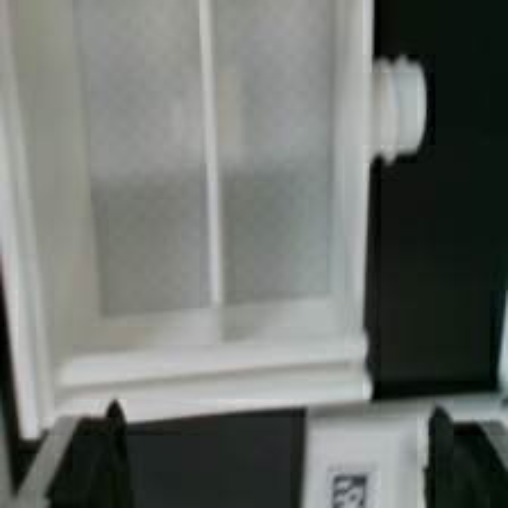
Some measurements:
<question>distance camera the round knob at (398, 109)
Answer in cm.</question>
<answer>The depth is 14.8 centimetres.</answer>
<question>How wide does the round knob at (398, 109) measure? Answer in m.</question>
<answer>Looks like 0.022 metres.</answer>
